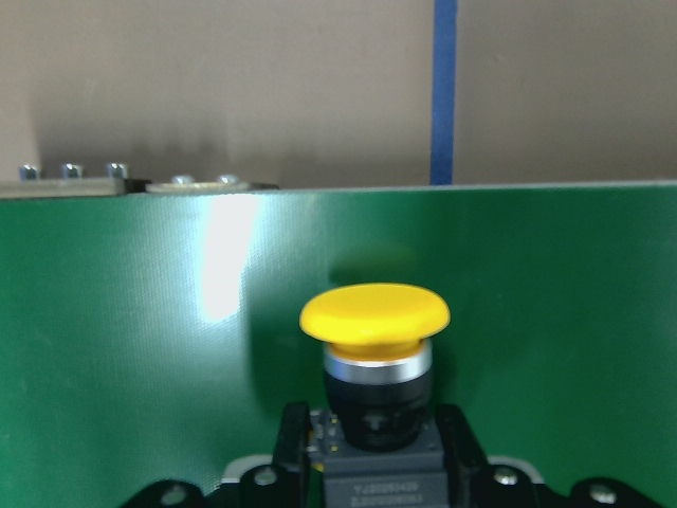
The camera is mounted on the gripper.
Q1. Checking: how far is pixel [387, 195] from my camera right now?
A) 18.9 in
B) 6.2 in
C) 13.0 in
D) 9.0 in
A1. B) 6.2 in

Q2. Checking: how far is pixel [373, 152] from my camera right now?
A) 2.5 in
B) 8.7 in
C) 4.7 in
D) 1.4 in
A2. B) 8.7 in

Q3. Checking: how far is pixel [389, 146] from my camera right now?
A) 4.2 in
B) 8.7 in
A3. B) 8.7 in

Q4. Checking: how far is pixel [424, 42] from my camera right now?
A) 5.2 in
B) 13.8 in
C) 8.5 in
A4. C) 8.5 in

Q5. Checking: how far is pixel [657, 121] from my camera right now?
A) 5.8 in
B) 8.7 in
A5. B) 8.7 in

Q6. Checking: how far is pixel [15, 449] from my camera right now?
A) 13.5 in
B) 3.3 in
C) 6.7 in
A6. C) 6.7 in

